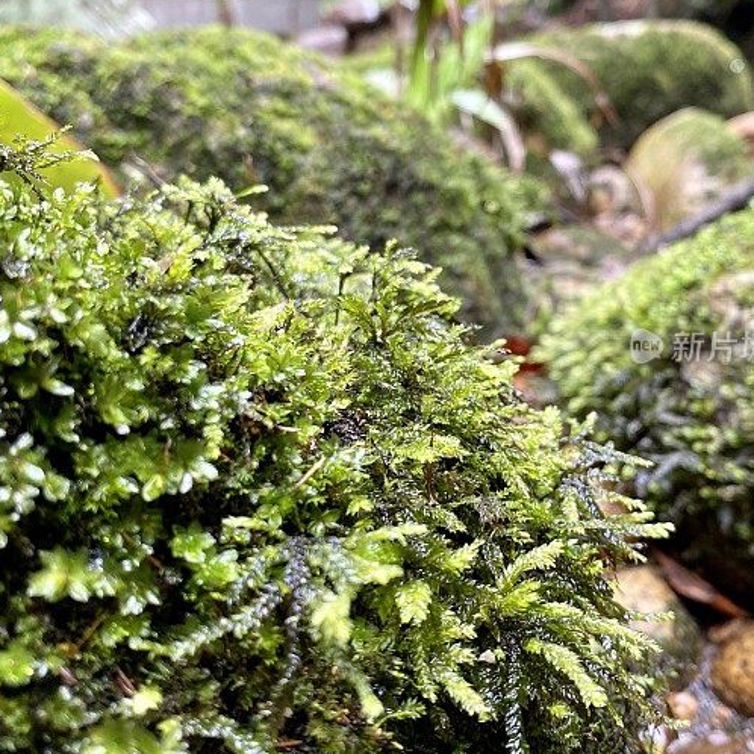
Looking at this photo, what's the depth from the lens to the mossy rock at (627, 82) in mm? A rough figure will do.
1121mm
